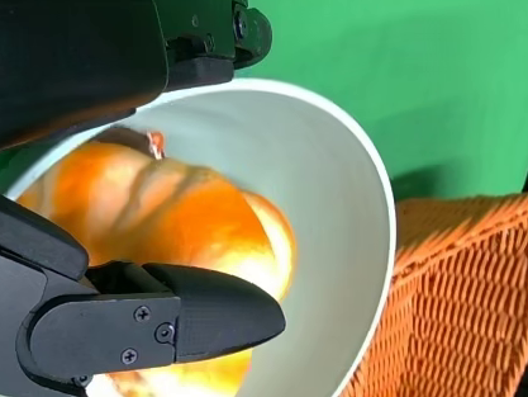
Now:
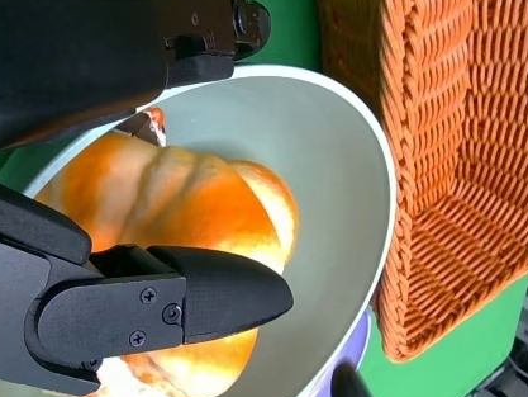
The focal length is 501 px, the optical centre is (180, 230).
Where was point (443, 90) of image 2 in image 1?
[391, 334]
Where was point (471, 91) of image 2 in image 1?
[413, 336]
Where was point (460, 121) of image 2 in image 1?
[403, 356]
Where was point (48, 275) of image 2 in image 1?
moved
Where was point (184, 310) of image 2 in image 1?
moved
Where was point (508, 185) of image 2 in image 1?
out of view
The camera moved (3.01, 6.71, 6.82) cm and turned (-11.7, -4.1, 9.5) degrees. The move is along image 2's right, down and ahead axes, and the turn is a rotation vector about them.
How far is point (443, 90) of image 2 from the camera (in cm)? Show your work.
Match in image 1: (391, 334)
Lens distortion: small
With the camera's turn undone = (391, 334) rotated by (11.7, 4.1, -9.5) degrees = (437, 193)
Disparity in y = 193 − 90 = 103 px
Pixels from centre = 193 − 230 = -37 px
Depth = (focal length × move down − pixels from centre × move ahead) / disparity = (501 × 6.71 − (-37) × 6.82) / 103 = (3361.71 − (-252.34)) / 103 = 3614.05 / 103 = 35.1 cm
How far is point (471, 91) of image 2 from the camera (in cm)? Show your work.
Match in image 1: (413, 336)
Lens distortion: too large to triangulate
Depth by eye ≈ 36.1 cm
